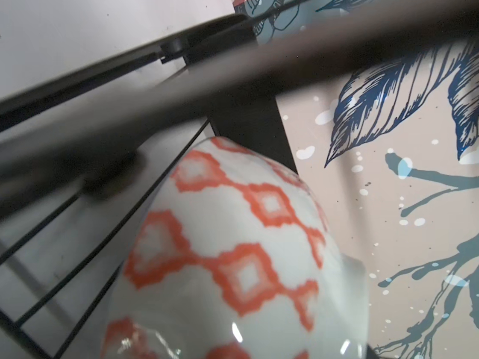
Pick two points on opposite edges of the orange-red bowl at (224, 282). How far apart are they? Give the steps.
Physical size ≈ 6.7 cm
Edges: (116, 288), (365, 288)
Apparent size = 365 - 116 = 249 px
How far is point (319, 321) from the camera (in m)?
0.072
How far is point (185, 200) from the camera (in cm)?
7.1
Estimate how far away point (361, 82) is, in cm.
35.7
